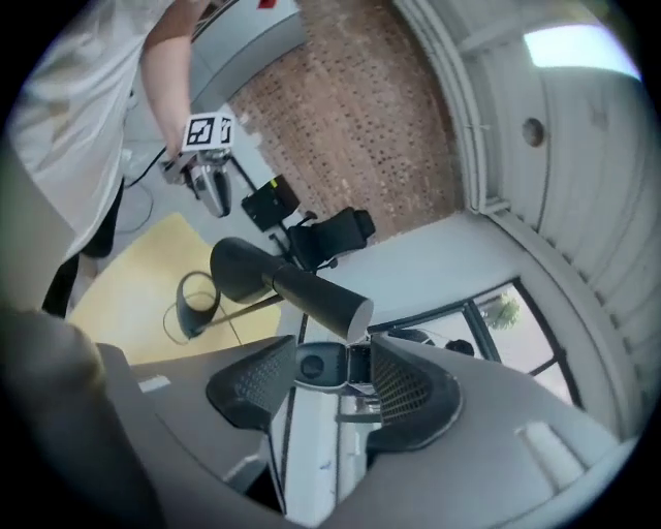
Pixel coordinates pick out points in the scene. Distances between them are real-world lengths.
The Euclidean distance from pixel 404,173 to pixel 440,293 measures 1.4 m.
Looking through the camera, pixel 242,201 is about 1.6 m away.
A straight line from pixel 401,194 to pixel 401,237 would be 0.6 m long.
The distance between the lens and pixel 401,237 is 2.1 m.
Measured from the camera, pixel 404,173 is 1.6 m away.
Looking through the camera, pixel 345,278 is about 2.1 m away.
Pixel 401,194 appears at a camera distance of 1.8 m.
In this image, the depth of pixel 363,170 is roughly 1.7 m.
